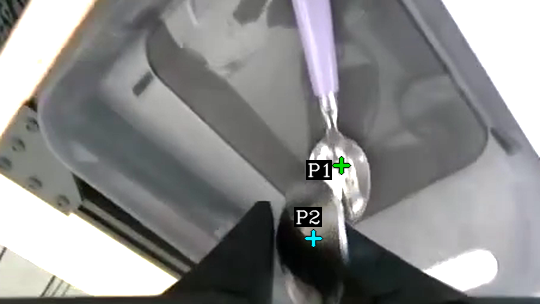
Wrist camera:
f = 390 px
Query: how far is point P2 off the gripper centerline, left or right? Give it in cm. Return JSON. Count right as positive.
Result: {"right_cm": 0.4}
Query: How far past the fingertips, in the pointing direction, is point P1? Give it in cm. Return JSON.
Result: {"value_cm": 12.4}
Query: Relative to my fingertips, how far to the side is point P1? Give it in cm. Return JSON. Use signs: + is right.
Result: {"right_cm": 4.5}
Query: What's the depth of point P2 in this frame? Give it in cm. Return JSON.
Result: {"value_cm": 8.6}
